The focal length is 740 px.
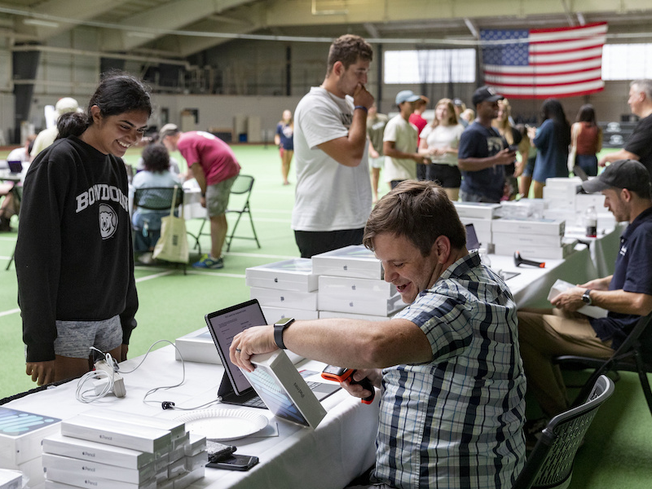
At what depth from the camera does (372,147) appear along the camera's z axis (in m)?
11.7

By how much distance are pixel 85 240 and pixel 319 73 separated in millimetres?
33892

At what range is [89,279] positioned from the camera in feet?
7.69

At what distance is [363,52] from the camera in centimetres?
356

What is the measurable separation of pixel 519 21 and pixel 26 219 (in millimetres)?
30935

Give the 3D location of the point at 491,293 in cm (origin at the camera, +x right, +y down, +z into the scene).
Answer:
(38, 11, 168)

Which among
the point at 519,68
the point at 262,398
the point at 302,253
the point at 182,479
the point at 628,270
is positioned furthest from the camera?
the point at 519,68

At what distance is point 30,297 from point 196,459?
926 mm

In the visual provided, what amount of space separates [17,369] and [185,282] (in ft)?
8.82

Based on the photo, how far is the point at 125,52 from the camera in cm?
3184

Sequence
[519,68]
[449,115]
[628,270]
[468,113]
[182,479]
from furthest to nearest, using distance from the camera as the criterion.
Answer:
[519,68] > [468,113] > [449,115] > [628,270] > [182,479]

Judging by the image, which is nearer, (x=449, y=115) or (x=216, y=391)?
(x=216, y=391)

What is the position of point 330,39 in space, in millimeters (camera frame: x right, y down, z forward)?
(176, -8031, 28969)

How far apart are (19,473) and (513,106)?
3490cm

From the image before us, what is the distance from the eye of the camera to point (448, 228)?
66.0 inches

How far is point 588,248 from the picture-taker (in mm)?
5039

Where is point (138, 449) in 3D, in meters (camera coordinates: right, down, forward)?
(-0.35, 0.39, 1.39)

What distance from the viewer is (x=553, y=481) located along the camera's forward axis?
6.38 ft

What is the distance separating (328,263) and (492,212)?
7.16ft

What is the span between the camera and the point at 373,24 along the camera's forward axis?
32.7 metres

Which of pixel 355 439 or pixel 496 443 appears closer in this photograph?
pixel 496 443

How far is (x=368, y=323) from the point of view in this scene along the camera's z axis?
5.08ft

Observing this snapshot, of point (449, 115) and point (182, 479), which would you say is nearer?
point (182, 479)
